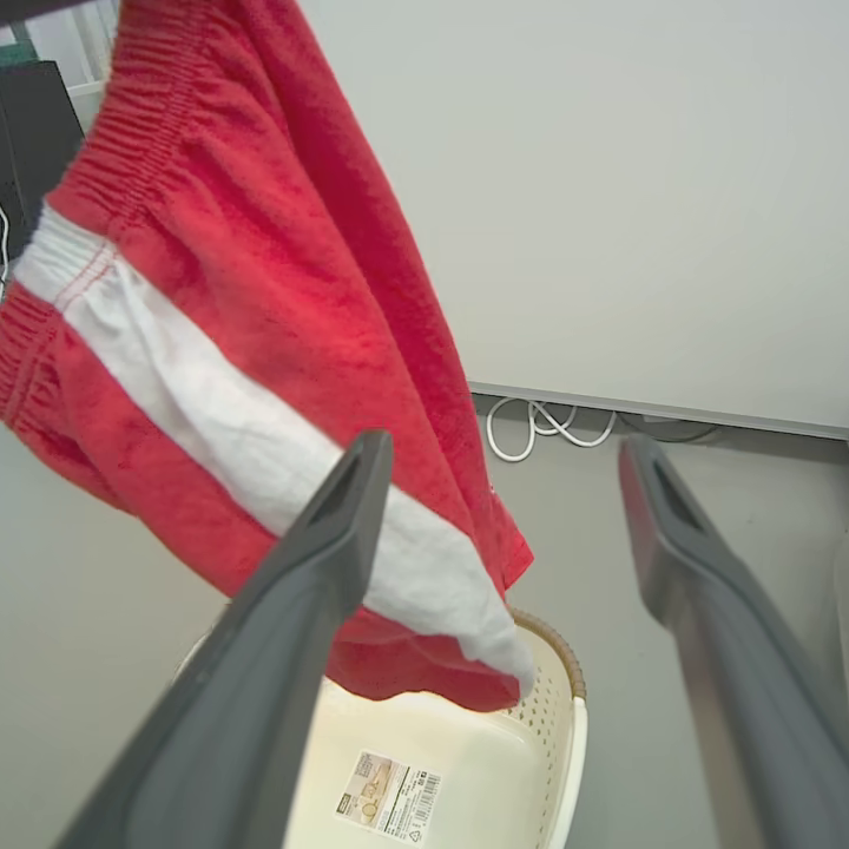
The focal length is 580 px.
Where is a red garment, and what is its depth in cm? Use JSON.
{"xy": [217, 331], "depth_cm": 12.7}
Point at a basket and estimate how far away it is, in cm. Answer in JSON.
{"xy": [427, 774], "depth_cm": 51.4}
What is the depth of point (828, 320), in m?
0.683
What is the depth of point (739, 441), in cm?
87.2
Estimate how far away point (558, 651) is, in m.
0.448
